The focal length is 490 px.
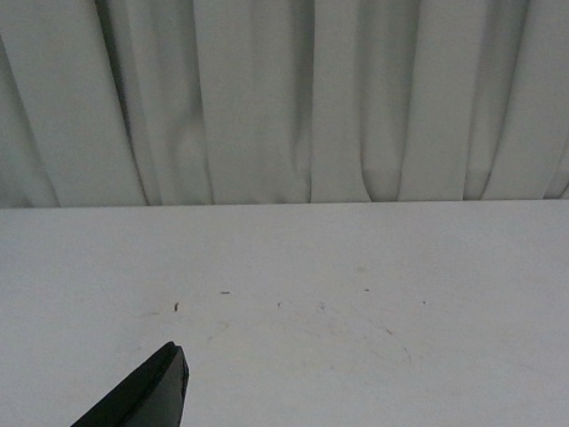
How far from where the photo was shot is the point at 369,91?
23.50 inches

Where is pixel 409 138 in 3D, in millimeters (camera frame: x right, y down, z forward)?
(156, -93, 608)

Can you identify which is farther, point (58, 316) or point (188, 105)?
point (188, 105)

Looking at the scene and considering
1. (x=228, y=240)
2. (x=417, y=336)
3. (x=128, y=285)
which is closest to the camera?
(x=417, y=336)

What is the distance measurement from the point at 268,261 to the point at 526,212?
379 millimetres

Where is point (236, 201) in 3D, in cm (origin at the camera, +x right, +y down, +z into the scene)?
(-6.3, -1.5, 66.7)

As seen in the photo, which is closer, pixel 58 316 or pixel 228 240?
pixel 58 316

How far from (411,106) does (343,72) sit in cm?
9.3

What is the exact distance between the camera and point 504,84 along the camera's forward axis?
587 mm

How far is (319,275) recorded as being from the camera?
563 mm

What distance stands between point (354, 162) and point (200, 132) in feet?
0.648

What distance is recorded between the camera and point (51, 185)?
680 mm

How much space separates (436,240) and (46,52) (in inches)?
20.14

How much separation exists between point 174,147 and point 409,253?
0.325m

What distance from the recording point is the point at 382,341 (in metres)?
0.459

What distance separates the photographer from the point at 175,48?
58.0cm

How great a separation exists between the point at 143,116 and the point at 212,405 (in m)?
0.369

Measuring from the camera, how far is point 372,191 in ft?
2.173

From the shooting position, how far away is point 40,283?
1.926ft

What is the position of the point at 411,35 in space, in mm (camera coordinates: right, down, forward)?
(146, -205, 562)

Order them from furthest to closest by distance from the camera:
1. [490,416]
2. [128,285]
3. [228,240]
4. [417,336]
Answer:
[228,240]
[128,285]
[417,336]
[490,416]

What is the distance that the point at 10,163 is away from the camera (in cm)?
65.5

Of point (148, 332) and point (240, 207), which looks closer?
point (148, 332)
